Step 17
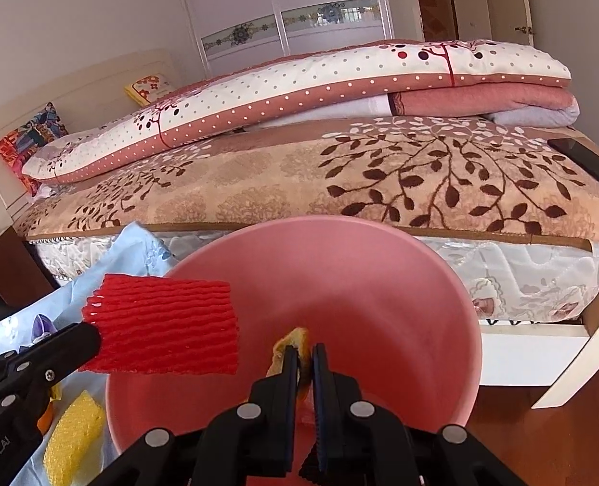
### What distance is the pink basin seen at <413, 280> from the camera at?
193 mm.

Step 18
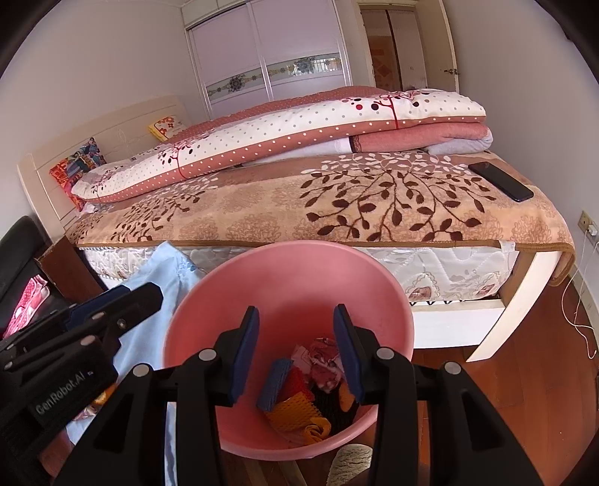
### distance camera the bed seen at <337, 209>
353 mm.

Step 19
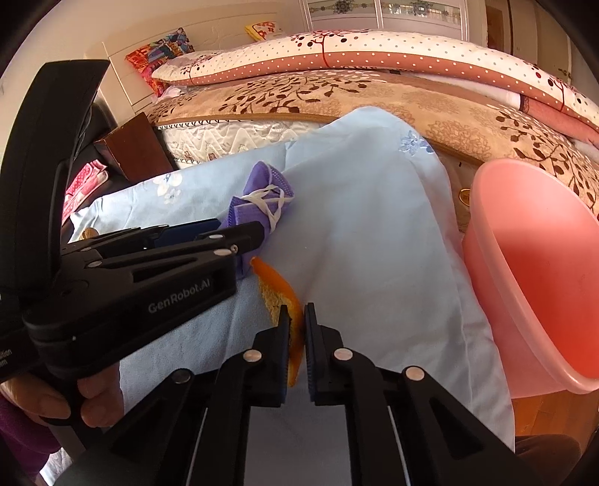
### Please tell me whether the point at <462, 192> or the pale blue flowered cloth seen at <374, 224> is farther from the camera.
The point at <462, 192>.

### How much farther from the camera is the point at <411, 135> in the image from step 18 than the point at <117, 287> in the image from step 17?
281 mm.

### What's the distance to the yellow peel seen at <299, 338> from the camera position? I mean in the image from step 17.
113 mm.

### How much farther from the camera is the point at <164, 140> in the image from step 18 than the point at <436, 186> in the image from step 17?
1252 mm.

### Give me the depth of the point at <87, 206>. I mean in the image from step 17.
562 mm.

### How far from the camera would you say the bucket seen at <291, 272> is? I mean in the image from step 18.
282 mm.

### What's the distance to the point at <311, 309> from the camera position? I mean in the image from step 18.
310 mm.

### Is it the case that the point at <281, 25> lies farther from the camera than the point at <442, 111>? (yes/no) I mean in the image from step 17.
Yes.

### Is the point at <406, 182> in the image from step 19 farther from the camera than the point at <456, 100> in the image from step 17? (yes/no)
No.

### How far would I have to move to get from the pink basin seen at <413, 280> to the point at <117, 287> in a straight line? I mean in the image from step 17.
191 mm.

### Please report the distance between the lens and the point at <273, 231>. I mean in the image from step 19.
176 mm.

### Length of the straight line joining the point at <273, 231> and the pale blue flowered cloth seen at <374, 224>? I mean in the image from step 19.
76 mm.

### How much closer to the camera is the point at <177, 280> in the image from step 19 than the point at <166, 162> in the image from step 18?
554 mm.

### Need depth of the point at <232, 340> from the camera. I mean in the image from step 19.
132 mm.

